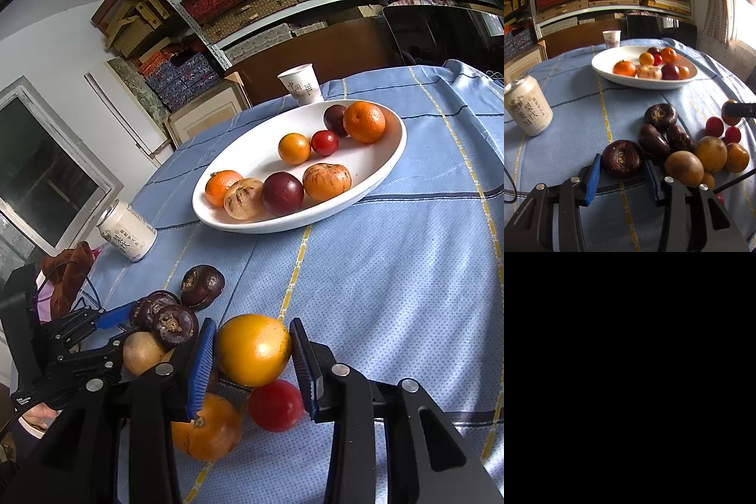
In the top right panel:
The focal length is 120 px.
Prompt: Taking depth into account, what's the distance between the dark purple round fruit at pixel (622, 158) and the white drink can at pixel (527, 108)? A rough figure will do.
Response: 140 mm

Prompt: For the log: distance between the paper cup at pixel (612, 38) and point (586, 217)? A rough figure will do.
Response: 513 mm

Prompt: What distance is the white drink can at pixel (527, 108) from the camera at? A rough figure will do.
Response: 115 mm

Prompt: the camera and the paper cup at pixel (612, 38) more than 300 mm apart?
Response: yes

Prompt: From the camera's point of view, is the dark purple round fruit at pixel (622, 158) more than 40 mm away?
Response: yes

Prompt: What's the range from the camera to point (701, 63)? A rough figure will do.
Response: 326 mm

